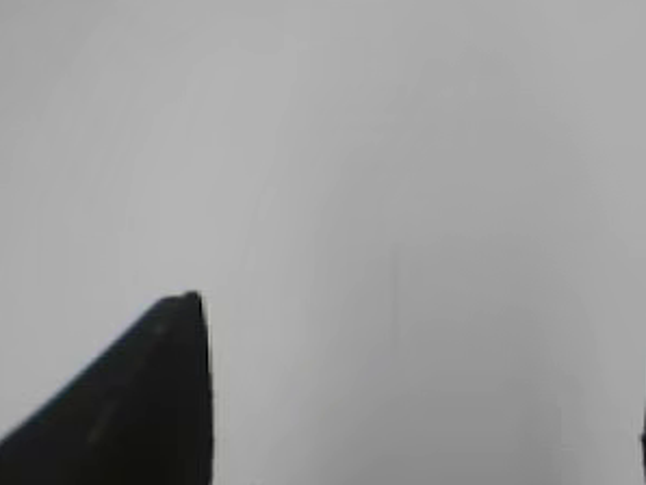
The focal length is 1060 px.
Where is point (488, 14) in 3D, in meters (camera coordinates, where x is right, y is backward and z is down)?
(0.068, -0.428, -0.094)

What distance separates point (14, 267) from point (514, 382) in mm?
174

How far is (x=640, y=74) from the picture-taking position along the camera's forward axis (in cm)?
40.9

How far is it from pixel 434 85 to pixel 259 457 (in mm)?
157

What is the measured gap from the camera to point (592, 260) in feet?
1.22

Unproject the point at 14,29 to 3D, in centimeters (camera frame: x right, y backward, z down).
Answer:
(-12.1, -43.1, -8.5)

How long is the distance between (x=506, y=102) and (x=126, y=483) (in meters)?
0.33

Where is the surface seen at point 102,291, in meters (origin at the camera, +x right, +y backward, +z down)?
(-0.074, -0.375, 0.016)

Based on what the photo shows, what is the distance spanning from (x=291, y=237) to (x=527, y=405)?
0.10m

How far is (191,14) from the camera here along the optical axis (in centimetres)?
43.3

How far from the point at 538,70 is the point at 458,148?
50 millimetres

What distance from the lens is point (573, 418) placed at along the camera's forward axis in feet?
1.13

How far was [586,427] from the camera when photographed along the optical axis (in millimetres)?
343

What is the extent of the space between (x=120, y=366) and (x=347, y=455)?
9.80 inches

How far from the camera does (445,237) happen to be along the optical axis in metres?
0.38

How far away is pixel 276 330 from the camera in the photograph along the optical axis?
14.36 inches

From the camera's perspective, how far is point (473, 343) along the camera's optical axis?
0.36m

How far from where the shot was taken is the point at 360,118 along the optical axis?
0.41m
